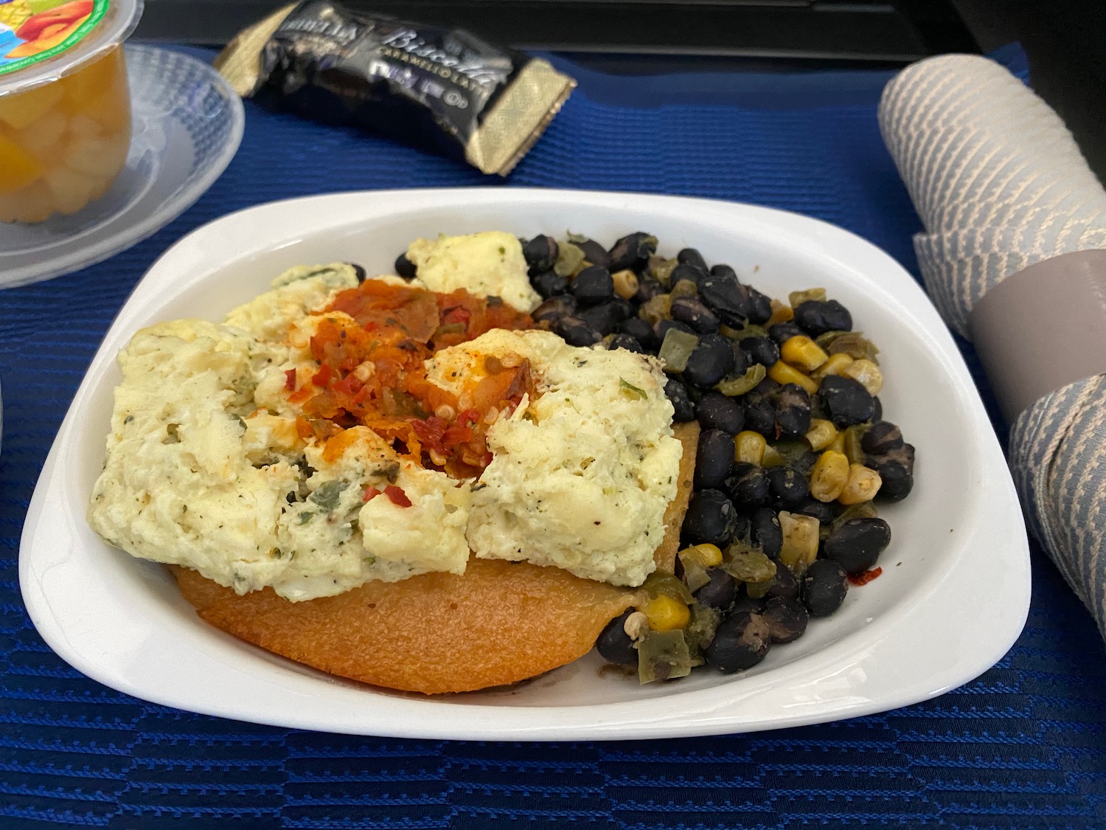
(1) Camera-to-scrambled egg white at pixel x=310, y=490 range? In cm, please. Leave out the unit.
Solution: 18.0
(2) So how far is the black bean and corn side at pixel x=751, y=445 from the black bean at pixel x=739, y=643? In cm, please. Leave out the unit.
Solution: 4.8
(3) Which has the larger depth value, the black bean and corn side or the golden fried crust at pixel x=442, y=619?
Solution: black bean and corn side
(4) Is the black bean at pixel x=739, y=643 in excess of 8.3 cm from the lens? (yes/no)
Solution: Yes.
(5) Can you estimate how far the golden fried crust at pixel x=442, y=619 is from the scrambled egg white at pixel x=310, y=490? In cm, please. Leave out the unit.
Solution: 3.5
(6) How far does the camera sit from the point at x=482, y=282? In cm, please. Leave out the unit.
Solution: 22.9
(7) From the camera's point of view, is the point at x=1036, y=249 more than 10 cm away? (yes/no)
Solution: Yes.
